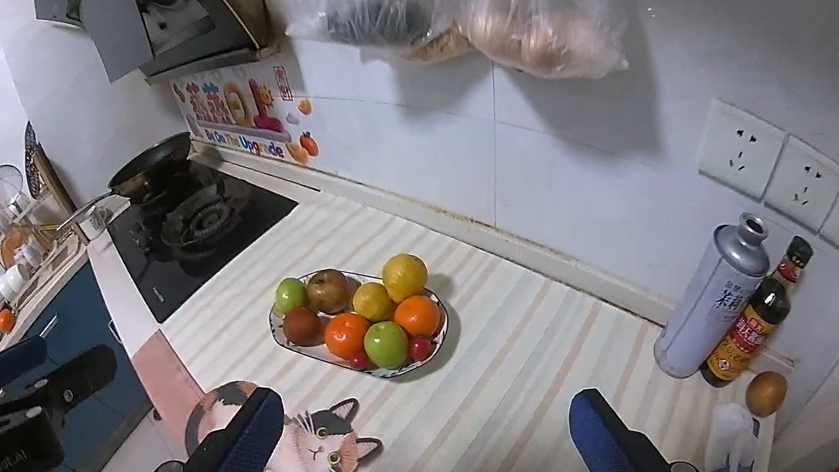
Input: is the green apple at 385,342 thinner than 5 inches across
Output: Yep.
Input: I'd like the distance from the camera to the green apple at 385,342. Measure in inches. Just the number.
Output: 17.9
Input: Identify the one closer to the camera: the plate at 317,353 or the grey can at 732,268.
Output: grey can
Input: Estimate the distance between the camera and the brown fruit at 328,290. Measure in inches. Just the number.
Output: 20.6
